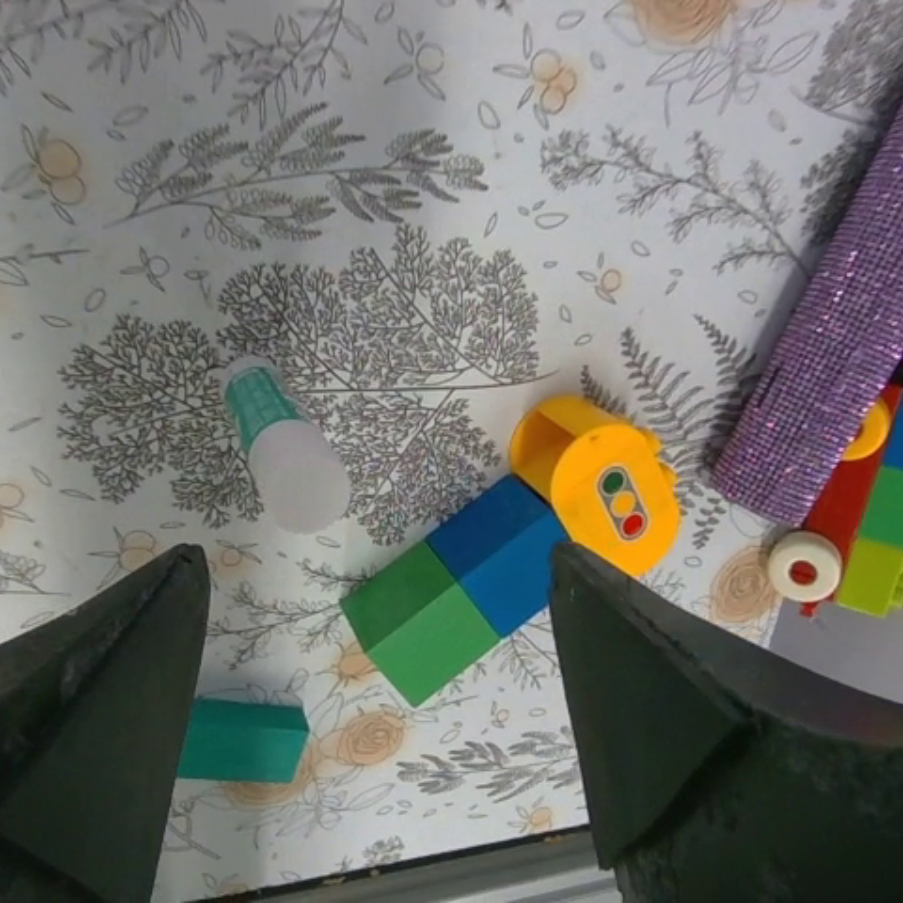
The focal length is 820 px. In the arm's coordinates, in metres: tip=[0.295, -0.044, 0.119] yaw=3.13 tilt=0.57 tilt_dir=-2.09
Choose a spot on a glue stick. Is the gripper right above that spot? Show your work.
Glue stick: at (298, 469)
Spot straight below the gripper: (327, 483)
Gap right in the picture: about -0.006 m
Gap up in the picture: about 0.003 m
Picture right, in the arm's axes = (cos(yaw), sin(yaw)) = (cos(3.13), sin(3.13)) = (-1.000, 0.012)
Picture up, in the arm's axes = (-sin(yaw), cos(yaw)) = (-0.012, -1.000)
Move = gap right * picture right + gap up * picture up = -0.006 * (-1.000, 0.012) + 0.003 * (-0.012, -1.000) = (0.006, -0.003) m
Goal = tip + move = (0.295, -0.044) + (0.006, -0.003) = (0.301, -0.047) m
Length of the move = sqrt(0.006^2 + (-0.003)^2) = 0.007 m
Lined up (within 0.02 m)? 0.007 < 0.02, so yes
